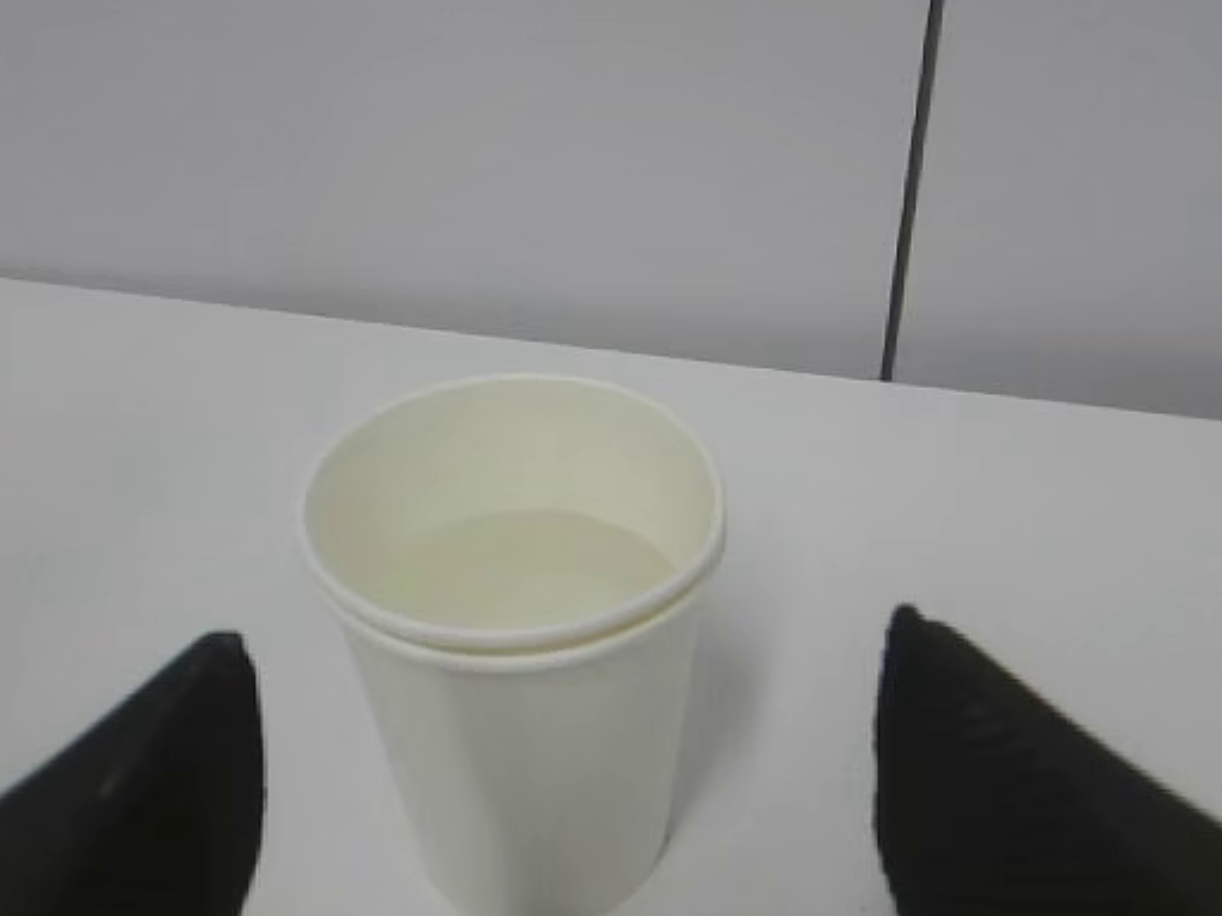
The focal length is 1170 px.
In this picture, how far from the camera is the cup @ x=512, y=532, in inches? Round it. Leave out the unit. 10
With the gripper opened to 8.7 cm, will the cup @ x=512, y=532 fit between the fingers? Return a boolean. true
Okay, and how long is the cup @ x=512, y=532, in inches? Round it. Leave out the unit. 4
